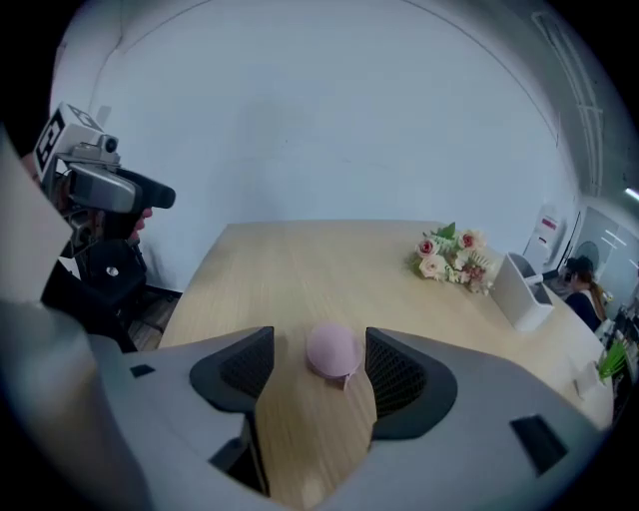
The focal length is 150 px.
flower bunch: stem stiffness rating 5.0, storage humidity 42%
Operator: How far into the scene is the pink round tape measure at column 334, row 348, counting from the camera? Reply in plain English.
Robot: It's about 0.124 m away.
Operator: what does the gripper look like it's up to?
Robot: Grasping or releasing a round pink object
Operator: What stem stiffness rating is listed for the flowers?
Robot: The flowers' stem stiffness rating is listed as 5.0.
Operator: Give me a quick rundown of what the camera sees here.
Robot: A gripper's two dark-padded fingers are open around a round pink object on a light wood table. A bunch of pink and white flowers and a white container sit toward the right, with a white wall behind. Another handheld gripper with a marker cube is visible on the left, and a person is in the background at far right.
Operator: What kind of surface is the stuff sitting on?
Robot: A light wood tabletop
